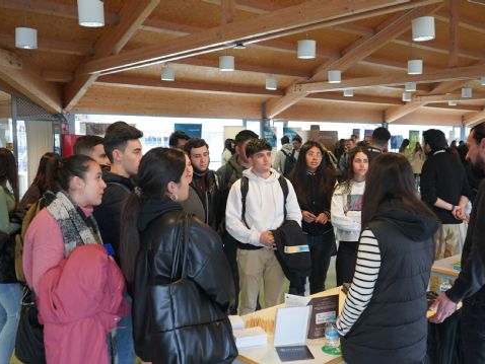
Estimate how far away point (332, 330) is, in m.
2.193
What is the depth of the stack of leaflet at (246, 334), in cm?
220.3
